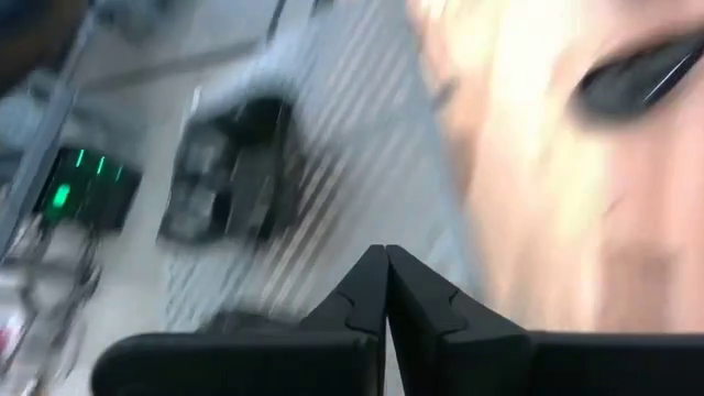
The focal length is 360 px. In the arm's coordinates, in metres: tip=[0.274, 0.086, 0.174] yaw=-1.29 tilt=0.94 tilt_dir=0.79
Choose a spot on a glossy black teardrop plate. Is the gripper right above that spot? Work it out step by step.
Glossy black teardrop plate: pixel (629, 83)
Where the gripper would land: (519, 319)
Gap right in the picture ≈ 0.107 m
Gap up in the picture ≈ 0.154 m
Picture right, in the arm's axes = (cos(yaw), sin(yaw)) = (cos(-1.29), sin(-1.29)) = (0.277, -0.961)
Picture up, in the arm's axes = (-sin(yaw), cos(yaw)) = (0.961, 0.277)
Move = gap right · picture right + gap up · picture up = 0.107 · (0.277, -0.961) + 0.154 · (0.961, 0.277) = (0.178, -0.060) m
Target = tip + move = (0.274, 0.086) + (0.178, -0.060) = (0.452, 0.026) m
Distance to move = √(0.178² + (-0.060)²) = 0.188 m
Lined up (within 0.02 m)? 0.188 ≥ 0.02, so no
